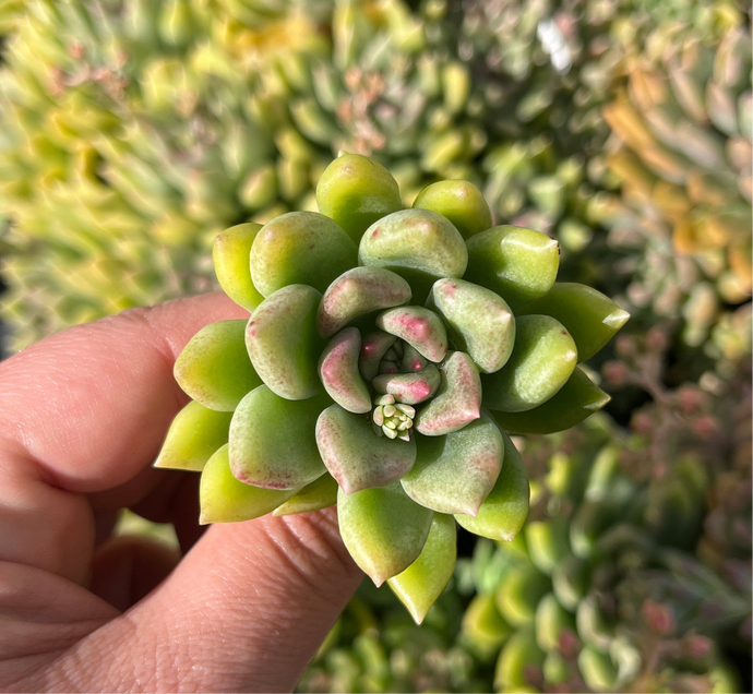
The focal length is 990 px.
I'm curious how wide the succulent rosette at column 385, row 371 is.
2.3 inches

What's the depth to the succulent rosette at column 385, row 371?
5.0 inches

Now find how far the succulent rosette at column 385, row 371 is from the plump succulent leaf at column 558, row 408.
1.0 inches

